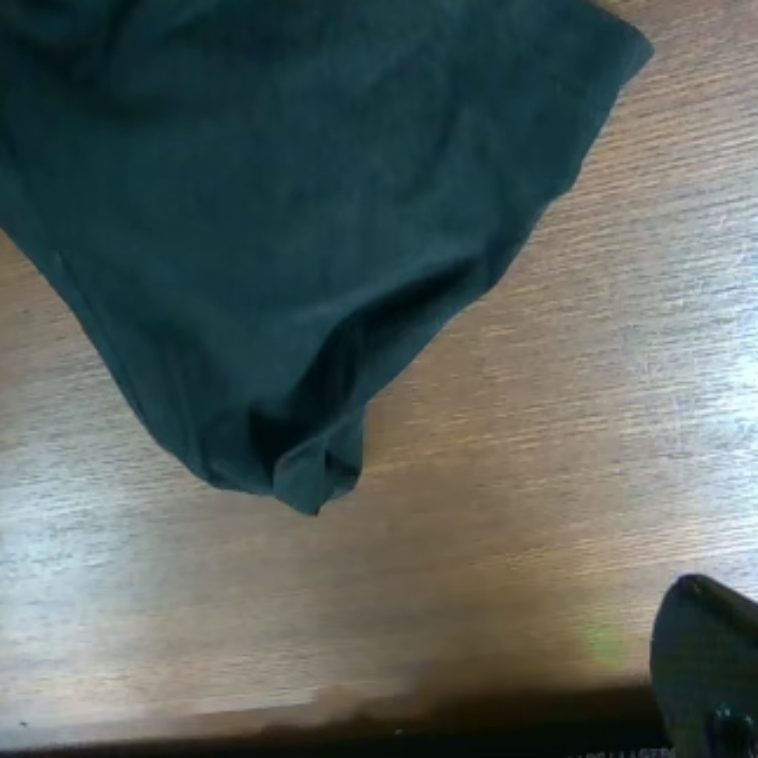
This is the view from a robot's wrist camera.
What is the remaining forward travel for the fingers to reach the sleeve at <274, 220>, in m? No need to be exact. 0.17m.
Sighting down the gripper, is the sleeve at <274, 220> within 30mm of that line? Yes.
